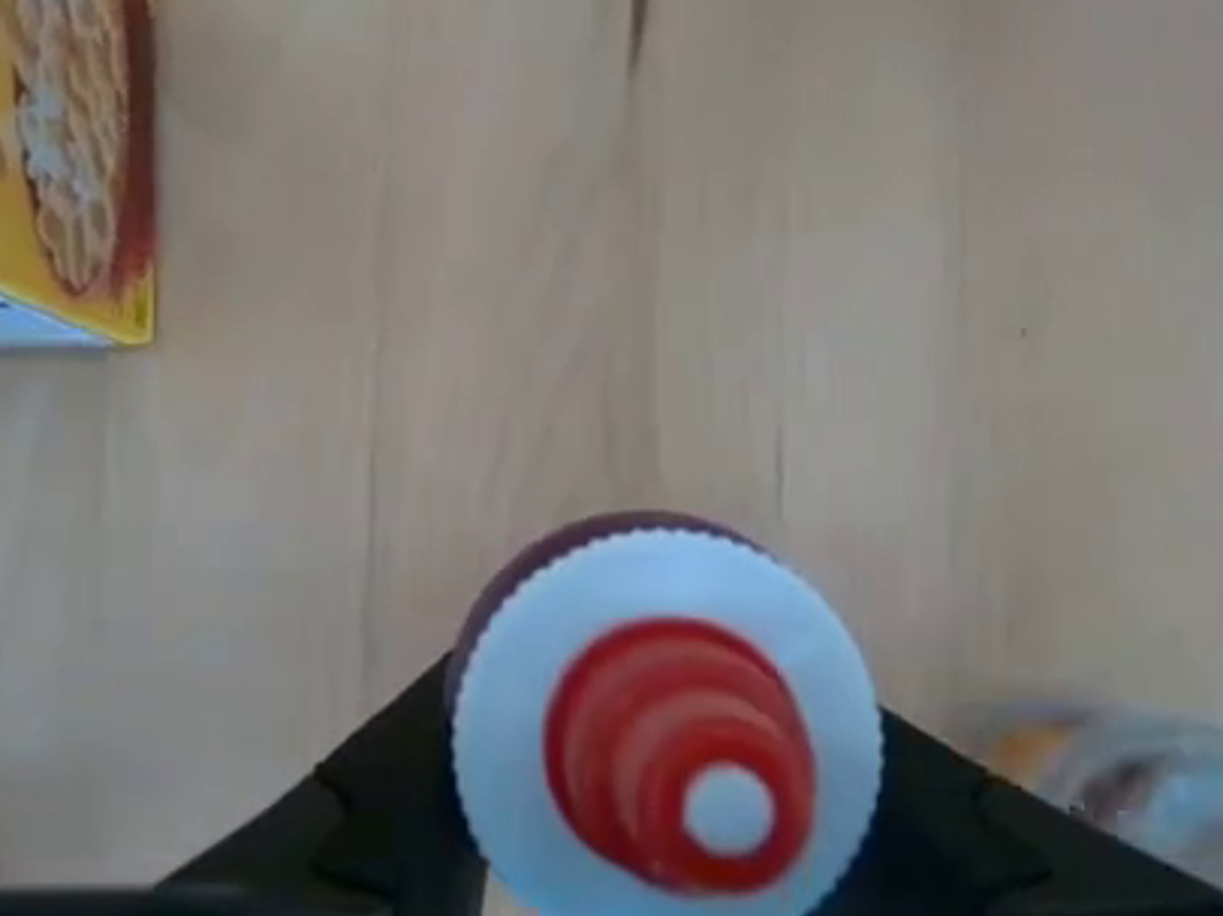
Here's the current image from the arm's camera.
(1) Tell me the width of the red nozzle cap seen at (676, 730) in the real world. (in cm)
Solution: 1.5 cm wide.
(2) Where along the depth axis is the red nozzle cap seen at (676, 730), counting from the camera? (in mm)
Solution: Looks like 54 mm.
